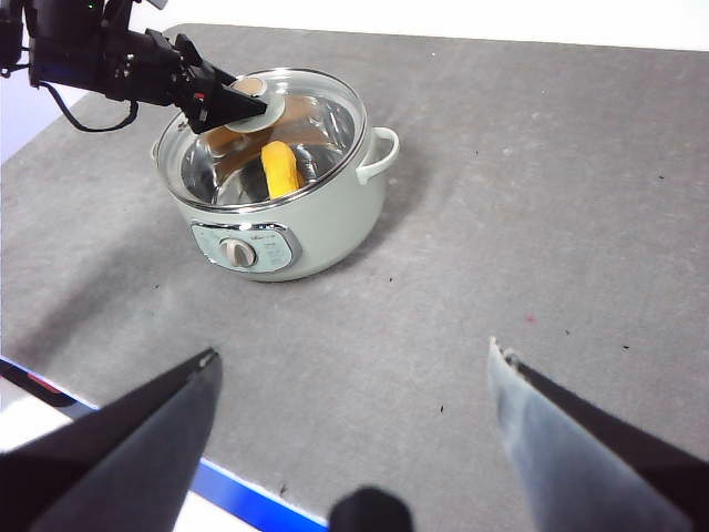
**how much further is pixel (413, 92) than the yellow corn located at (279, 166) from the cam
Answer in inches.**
It's 7.3 in farther away.

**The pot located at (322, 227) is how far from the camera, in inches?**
20.5 in.

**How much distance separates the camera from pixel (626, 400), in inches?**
17.3 in.

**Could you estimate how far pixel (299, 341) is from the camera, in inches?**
21.3 in from the camera.

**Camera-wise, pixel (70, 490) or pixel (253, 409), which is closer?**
The closer one is pixel (70, 490).

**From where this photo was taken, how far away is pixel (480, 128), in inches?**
27.7 in or so.

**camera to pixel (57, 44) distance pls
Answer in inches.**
Depth: 15.4 in.

